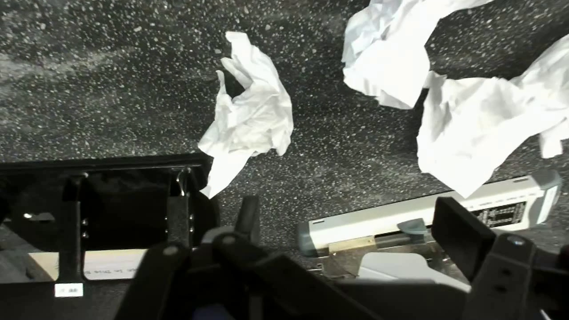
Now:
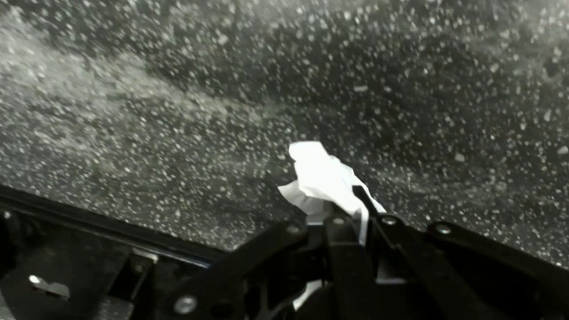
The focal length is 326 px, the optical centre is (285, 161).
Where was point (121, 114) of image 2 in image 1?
[13, 92]
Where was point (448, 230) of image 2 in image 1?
on the gripper
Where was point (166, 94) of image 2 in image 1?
[32, 70]
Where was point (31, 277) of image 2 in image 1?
[25, 215]
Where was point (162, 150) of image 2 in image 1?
[52, 106]
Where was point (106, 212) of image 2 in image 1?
[45, 158]
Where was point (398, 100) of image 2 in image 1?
[161, 29]
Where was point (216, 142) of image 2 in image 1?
[79, 90]
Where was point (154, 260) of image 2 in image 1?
[86, 175]
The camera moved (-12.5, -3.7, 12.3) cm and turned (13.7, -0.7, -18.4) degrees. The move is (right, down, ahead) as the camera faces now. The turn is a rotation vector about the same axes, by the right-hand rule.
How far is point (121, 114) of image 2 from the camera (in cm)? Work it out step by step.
In image 1: (13, 92)
Lens distortion: small
Corrected for the turn = (13, 92) rotated by (-13.7, 0.7, 18.4) degrees = (54, 94)
Shift in x = 54 - 121 = -67 px
Pixels from centre = 54 - 285 = -231 px
Depth = (focal length * move right - pixels from centre * move ahead) / shift = (326 * (-12.5) - (-231) * 12.3) / (-67) = (-4075 - (-2841.3)) / (-67) = -1233.7 / (-67) = 18.4 cm
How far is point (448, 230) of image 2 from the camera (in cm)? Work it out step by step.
In image 1: it moves with the camera, so can't triangulate
Depth by eye ≈ 11.9 cm
